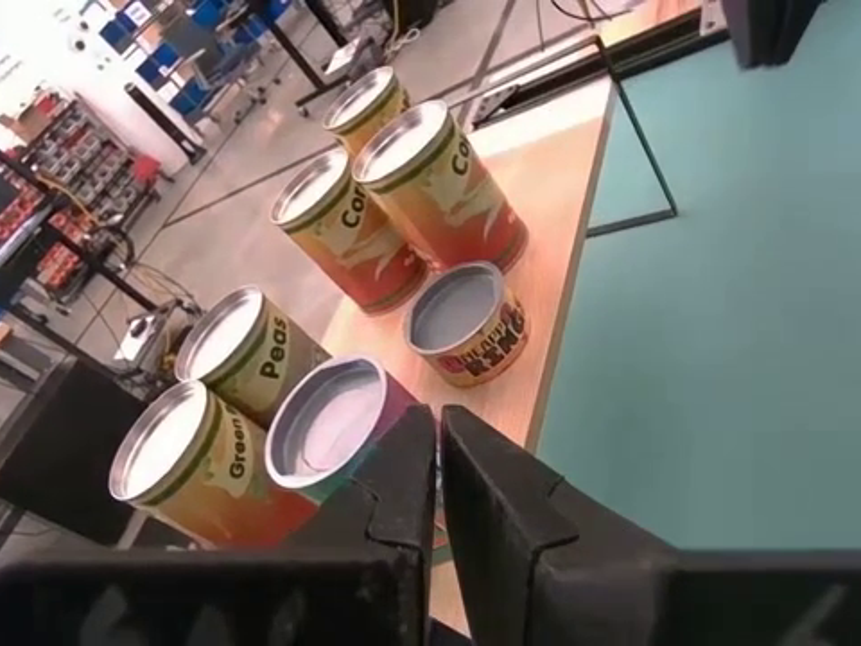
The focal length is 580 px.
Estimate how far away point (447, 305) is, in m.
0.327
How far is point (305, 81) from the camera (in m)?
4.970
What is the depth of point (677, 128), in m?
0.574
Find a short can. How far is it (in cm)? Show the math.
Pixel: (469, 332)
Opposite edges: (430, 363), (506, 287)
Size in the image = √((506 - 430)² + (363 - 287)²) = 107 px
Actual size ≈ 5.6 cm
Distance from the camera = focal length × actual size / size in the image = 580 × 5.6 / 107 = 30.4 cm
